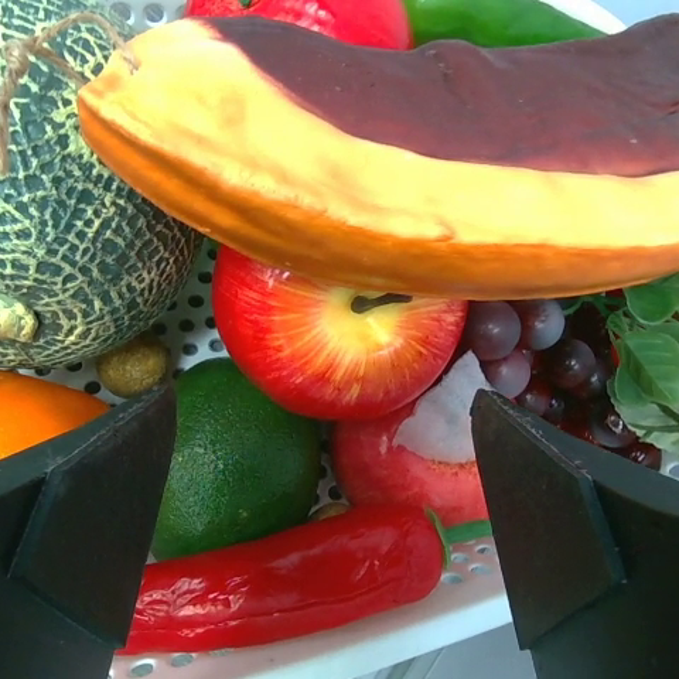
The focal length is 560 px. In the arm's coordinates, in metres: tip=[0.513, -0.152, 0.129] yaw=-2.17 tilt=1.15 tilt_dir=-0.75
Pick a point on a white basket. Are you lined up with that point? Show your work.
White basket: pixel (467, 604)
Going straight down, the gripper lands at: (306, 411)
Offset right in the picture ≈ 0.057 m
Offset up in the picture ≈ -0.058 m
Picture right, in the arm's axes = (cos(yaw), sin(yaw)) = (cos(-2.17), sin(-2.17)) = (-0.564, -0.826)
Picture up, in the arm's axes = (-sin(yaw), cos(yaw)) = (0.826, -0.564)
Move = offset right × picture right + offset up × picture up = 0.057 × (-0.564, -0.826) + (-0.058) × (0.826, -0.564) = (-0.080, -0.014) m
Goal = tip + move = (0.513, -0.152) + (-0.080, -0.014) = (0.433, -0.166) m
Length of the move = √((-0.080)² + (-0.014)²) = 0.081 m
Lined up (within 0.02 m)? 0.081 ≥ 0.02, so no
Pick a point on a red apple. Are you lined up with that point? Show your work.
Red apple: pixel (333, 352)
Going straight down, the gripper lands at: (306, 411)
Offset right in the picture ≈ 0.003 m
Offset up in the picture ≈ 0.014 m
Picture right, in the arm's axes = (cos(yaw), sin(yaw)) = (cos(-2.17), sin(-2.17)) = (-0.564, -0.826)
Picture up, in the arm's axes = (-sin(yaw), cos(yaw)) = (0.826, -0.564)
Move = offset right × picture right + offset up × picture up = 0.003 × (-0.564, -0.826) + 0.014 × (0.826, -0.564) = (0.010, -0.010) m
Goal = tip + move = (0.513, -0.152) + (0.010, -0.010) = (0.523, -0.162) m
Length of the move = √(0.010² + (-0.010)²) = 0.014 m
Lined up (within 0.02 m)? 0.014 < 0.02, so yes
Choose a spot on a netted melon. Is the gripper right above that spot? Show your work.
Netted melon: pixel (53, 239)
Going straight down, the gripper lands at: (306, 411)
Offset right in the picture ≈ -0.071 m
Offset up in the picture ≈ 0.039 m
Picture right, in the arm's axes = (cos(yaw), sin(yaw)) = (cos(-2.17), sin(-2.17)) = (-0.564, -0.826)
Picture up, in the arm's axes = (-sin(yaw), cos(yaw)) = (0.826, -0.564)
Move = offset right × picture right + offset up × picture up = -0.071 × (-0.564, -0.826) + 0.039 × (0.826, -0.564) = (0.072, 0.037) m
Goal = tip + move = (0.513, -0.152) + (0.072, 0.037) = (0.585, -0.115) m
Length of the move = √(0.072² + 0.037²) = 0.081 m
Lined up (within 0.02 m)? 0.081 ≥ 0.02, so no
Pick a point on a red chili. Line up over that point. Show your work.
Red chili: pixel (317, 576)
Going straight down, the gripper lands at: (306, 411)
Offset right in the picture ≈ 0.008 m
Offset up in the picture ≈ -0.048 m
Picture right, in the arm's axes = (cos(yaw), sin(yaw)) = (cos(-2.17), sin(-2.17)) = (-0.564, -0.826)
Picture up, in the arm's axes = (-sin(yaw), cos(yaw)) = (0.826, -0.564)
Move = offset right × picture right + offset up × picture up = 0.008 × (-0.564, -0.826) + (-0.048) × (0.826, -0.564) = (-0.044, 0.020) m
Goal = tip + move = (0.513, -0.152) + (-0.044, 0.020) = (0.469, -0.132) m
Length of the move = √((-0.044)² + 0.020²) = 0.048 m
Lined up before the move (within 0.02 m)? 0.048 ≥ 0.02, so no
